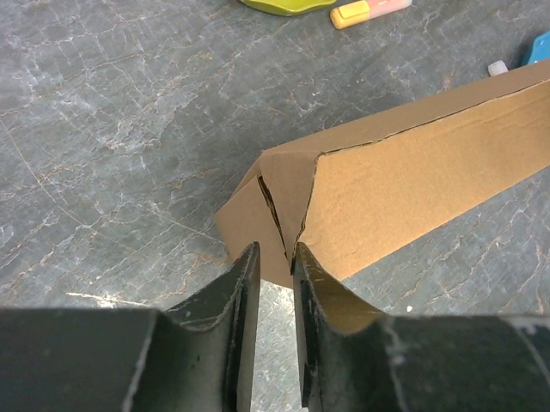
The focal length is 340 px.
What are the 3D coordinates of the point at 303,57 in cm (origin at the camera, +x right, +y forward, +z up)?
(2.7, 37.3, 16.7)

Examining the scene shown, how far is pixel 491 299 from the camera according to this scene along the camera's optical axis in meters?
0.42

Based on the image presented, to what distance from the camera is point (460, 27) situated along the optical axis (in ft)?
1.49

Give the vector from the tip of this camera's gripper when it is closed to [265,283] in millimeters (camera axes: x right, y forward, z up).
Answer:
(-13, 182, -57)

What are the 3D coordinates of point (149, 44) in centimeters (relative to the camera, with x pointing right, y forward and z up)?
(-12.6, 32.3, 15.8)

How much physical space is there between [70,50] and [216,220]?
0.663ft

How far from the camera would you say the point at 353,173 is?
0.17 metres

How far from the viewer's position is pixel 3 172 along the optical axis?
0.28 m

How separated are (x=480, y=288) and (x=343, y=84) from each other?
0.30 m

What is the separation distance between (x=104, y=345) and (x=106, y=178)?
0.989 ft

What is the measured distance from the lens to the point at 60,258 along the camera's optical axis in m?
0.28

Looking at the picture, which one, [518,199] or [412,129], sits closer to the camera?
[412,129]

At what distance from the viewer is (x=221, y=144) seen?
0.33 meters

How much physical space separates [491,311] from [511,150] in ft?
0.96

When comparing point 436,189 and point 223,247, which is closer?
point 436,189

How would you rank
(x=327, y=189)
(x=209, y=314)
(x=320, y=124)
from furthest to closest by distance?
(x=320, y=124) → (x=327, y=189) → (x=209, y=314)

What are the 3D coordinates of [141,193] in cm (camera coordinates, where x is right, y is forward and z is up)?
(-12.6, 30.6, 1.2)

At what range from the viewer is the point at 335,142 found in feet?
0.55

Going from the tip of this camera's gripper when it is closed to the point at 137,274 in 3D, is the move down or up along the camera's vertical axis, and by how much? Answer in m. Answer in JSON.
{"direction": "down", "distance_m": 0.041}

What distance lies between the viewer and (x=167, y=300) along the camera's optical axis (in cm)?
30.2

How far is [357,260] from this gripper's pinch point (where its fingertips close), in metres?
0.05

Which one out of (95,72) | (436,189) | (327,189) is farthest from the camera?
(95,72)

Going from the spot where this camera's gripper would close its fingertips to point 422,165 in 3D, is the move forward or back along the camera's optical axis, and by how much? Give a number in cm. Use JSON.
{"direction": "forward", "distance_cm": 3.2}

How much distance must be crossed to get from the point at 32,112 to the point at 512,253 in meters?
0.56

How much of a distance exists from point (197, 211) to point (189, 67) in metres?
0.14

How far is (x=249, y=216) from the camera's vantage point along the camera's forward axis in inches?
8.44

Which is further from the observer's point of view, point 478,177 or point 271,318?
point 271,318
